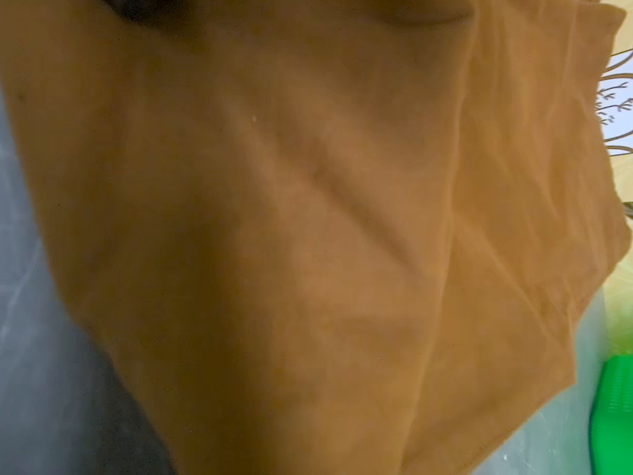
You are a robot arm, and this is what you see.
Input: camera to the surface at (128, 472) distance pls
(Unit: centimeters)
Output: ~7.3 centimeters
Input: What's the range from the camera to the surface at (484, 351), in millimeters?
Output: ~172 millimeters
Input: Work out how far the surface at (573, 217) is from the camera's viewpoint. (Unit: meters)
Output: ~0.284 meters
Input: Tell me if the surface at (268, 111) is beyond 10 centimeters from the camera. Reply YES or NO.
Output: NO
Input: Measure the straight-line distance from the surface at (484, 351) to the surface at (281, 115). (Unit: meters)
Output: ~0.144 meters
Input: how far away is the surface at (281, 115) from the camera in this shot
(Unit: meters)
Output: ~0.084 meters
